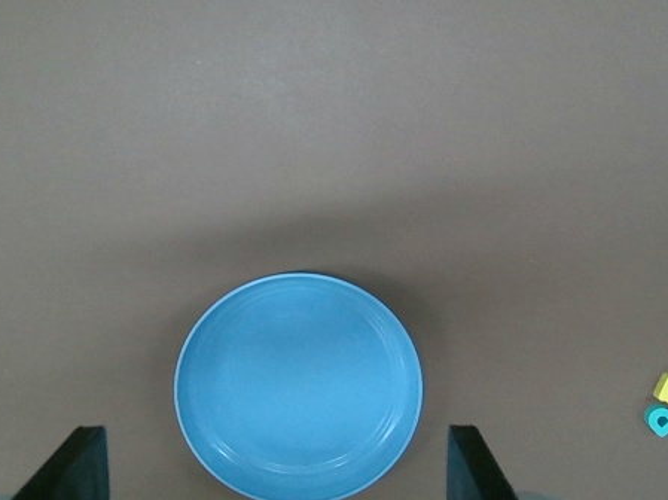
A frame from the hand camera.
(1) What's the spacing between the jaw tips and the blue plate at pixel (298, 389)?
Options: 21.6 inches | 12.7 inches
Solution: 12.7 inches
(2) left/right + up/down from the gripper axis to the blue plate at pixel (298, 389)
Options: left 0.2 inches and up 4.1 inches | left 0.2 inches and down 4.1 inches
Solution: left 0.2 inches and down 4.1 inches
